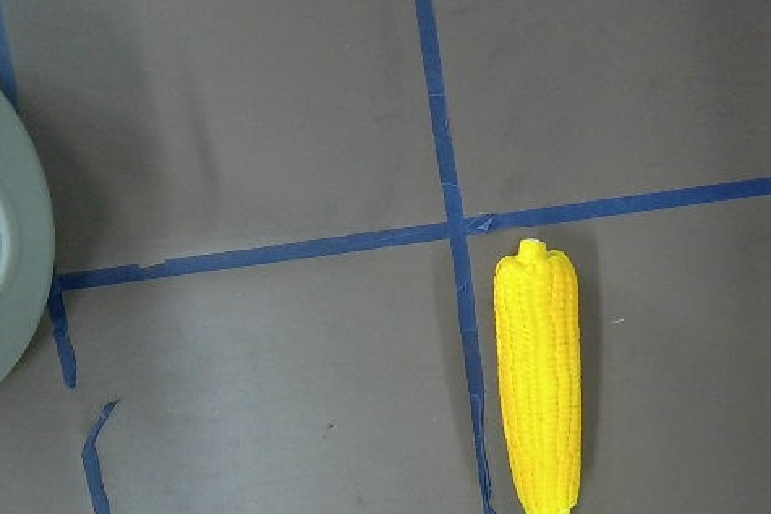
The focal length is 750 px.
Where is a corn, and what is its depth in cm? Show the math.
Location: (535, 281)
Endpoints: (501, 397), (581, 393)
Apparent span = sqrt((581 - 501)^2 + (397 - 393)^2) = 80 px
Real span: about 4.5 cm
Distance = focal length * real span / apparent span = 750 * 4.5 / 80 = 42.2 cm
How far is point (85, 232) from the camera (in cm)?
44.5
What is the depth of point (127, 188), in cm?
44.0
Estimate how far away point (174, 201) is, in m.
0.442
